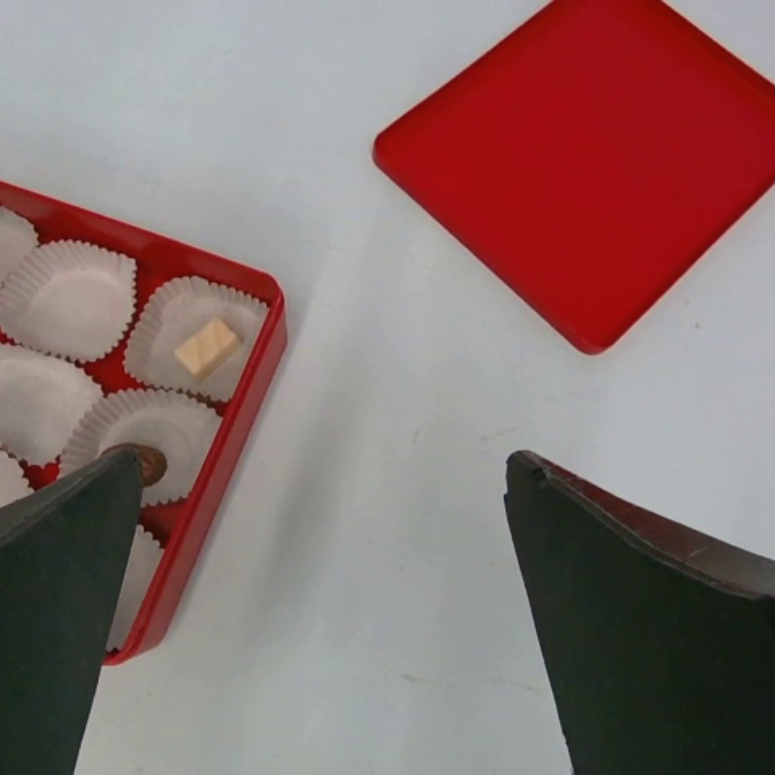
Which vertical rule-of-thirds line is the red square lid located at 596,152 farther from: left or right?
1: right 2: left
2

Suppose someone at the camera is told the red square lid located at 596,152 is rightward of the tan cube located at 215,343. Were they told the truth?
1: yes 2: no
1

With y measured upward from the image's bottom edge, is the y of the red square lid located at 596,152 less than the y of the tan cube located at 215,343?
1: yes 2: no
2

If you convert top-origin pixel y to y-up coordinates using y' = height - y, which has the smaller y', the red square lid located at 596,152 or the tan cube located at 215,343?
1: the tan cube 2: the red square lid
1

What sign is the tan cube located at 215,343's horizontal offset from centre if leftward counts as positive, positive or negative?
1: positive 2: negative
1

